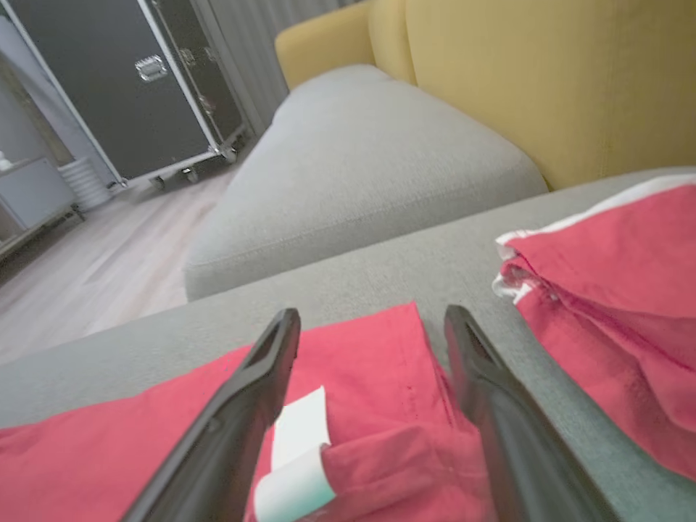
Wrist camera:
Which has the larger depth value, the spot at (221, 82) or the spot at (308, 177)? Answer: The spot at (221, 82)
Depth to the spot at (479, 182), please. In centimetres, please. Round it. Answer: 47 cm
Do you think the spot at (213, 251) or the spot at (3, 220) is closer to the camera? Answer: The spot at (213, 251)
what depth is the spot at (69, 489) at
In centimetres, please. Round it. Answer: 16 cm
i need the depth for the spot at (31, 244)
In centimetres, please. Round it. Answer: 262 cm
